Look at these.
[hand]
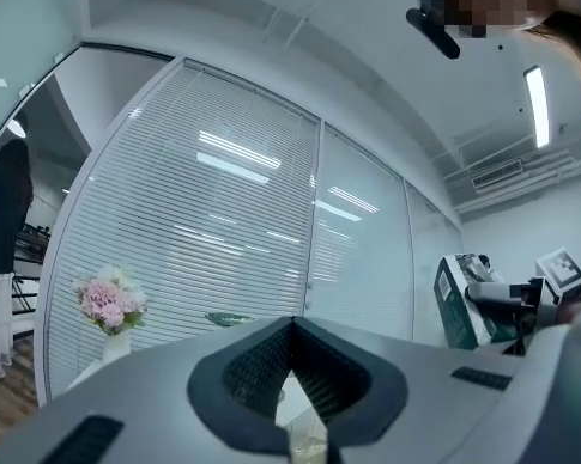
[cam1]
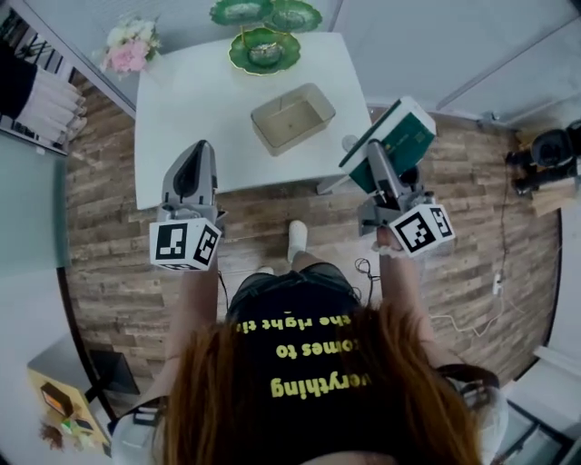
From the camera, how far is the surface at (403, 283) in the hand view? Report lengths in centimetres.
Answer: Close to 128.8 centimeters.
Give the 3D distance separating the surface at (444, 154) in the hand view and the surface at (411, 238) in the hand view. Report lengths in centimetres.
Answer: Somewhere around 230.5 centimeters.
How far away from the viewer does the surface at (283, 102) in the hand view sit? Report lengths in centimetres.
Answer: It's roughly 112.0 centimeters from the lens.
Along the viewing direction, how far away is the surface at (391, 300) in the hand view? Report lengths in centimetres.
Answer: About 116.3 centimeters.
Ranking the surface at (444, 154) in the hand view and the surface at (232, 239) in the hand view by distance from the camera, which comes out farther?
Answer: the surface at (444, 154) in the hand view
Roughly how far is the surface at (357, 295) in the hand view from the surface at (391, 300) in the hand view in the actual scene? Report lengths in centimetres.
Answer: The distance is about 37.9 centimeters.
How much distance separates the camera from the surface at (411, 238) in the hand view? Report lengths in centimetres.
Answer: Approximately 150.6 centimeters.
